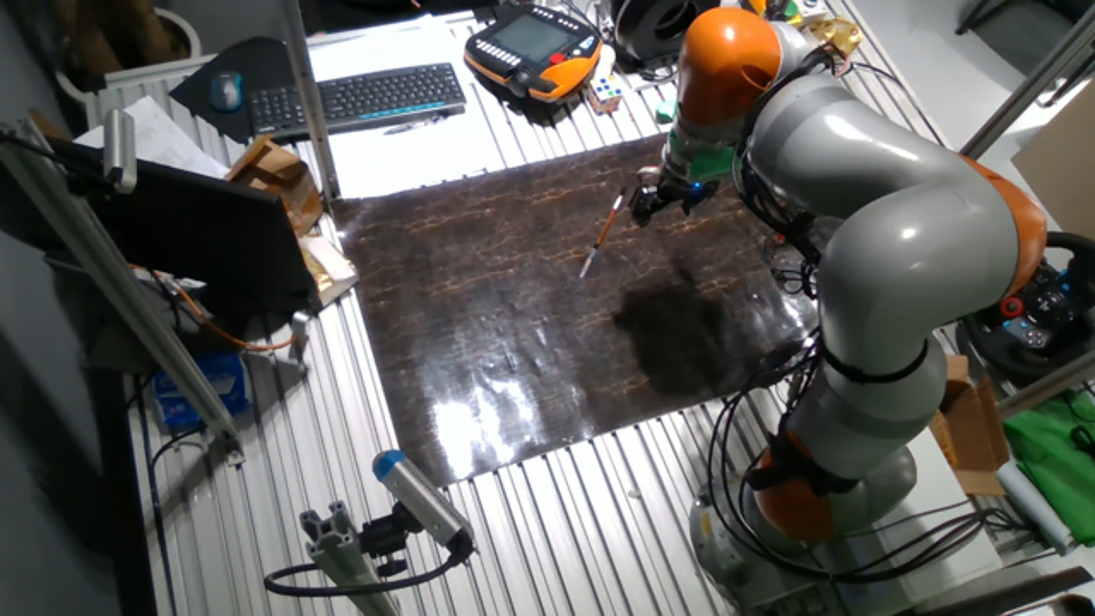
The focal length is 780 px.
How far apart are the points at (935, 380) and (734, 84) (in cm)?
42.4
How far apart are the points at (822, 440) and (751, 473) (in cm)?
12.6
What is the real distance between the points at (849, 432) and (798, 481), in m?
0.099
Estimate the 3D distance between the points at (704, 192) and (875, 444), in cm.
56.9
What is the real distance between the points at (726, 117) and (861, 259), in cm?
37.4
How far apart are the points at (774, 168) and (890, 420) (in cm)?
30.4
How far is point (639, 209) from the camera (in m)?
1.263
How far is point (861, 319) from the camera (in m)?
0.736
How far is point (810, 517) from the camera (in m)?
0.947
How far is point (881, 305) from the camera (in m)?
0.716
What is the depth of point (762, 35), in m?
0.964
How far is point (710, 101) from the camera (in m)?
1.002
